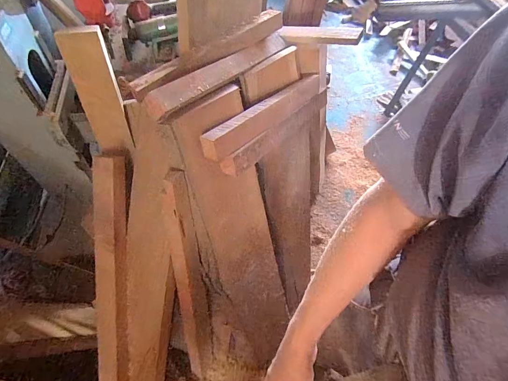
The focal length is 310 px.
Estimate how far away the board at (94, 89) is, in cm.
71.8
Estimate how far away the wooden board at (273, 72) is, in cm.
80.1
